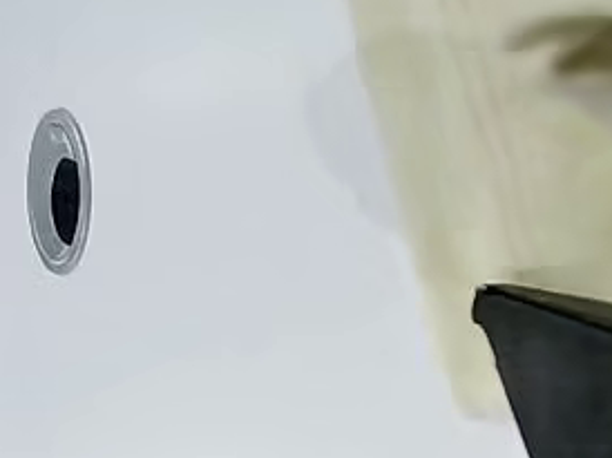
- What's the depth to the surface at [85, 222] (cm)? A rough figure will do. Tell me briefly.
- Its depth is about 23cm.
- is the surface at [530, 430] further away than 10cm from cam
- no
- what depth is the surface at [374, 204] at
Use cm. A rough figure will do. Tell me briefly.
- About 13cm.
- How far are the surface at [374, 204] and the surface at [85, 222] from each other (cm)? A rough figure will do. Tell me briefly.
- ~13cm
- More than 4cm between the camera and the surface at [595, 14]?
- yes
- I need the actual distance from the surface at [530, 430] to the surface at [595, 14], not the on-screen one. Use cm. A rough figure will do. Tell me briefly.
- It's about 5cm.
